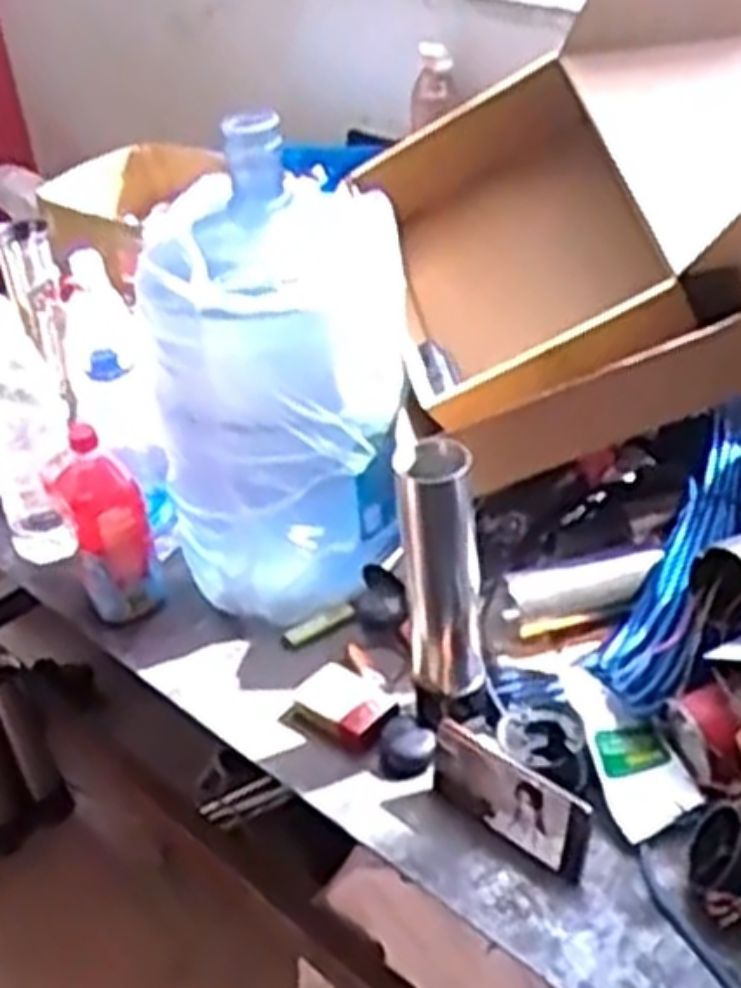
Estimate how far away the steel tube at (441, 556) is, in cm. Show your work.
Endpoints: (432, 435), (454, 709)
Actual size ≈ 24.3 cm
Size in the image = sqrt((454 - 432)^2 + (709 - 435)^2) = 275 px
Focal length ≈ 1320 px
Depth = focal length * actual size / size in the image = 1320 * 24.3 / 275 = 116.6 cm
